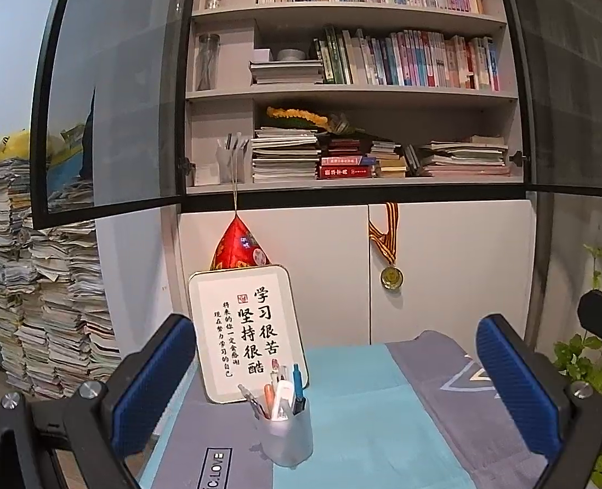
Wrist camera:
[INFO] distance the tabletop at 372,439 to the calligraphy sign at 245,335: 11.1 inches
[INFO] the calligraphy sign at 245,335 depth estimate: 23.2 inches
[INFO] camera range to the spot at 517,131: 33.2 inches
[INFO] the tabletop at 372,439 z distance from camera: 17.3 inches
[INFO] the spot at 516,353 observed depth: 3.2 inches
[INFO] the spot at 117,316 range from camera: 34.8 inches
